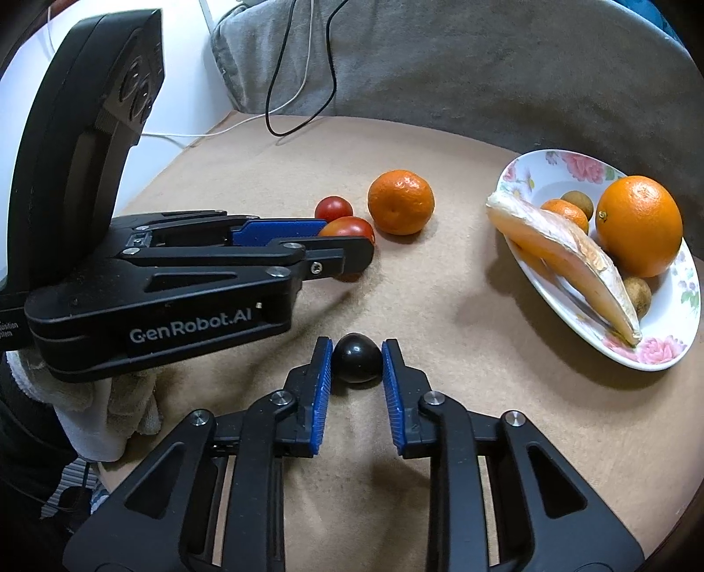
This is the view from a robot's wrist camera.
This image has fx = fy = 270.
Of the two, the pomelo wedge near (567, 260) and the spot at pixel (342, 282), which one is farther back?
spot at pixel (342, 282)

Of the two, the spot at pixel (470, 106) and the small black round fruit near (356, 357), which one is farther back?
spot at pixel (470, 106)

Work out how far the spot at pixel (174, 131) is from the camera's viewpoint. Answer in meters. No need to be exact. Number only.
0.32

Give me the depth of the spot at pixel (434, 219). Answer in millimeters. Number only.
174

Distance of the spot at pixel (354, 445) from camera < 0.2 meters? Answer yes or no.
yes

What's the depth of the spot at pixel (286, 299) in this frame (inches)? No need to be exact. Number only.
3

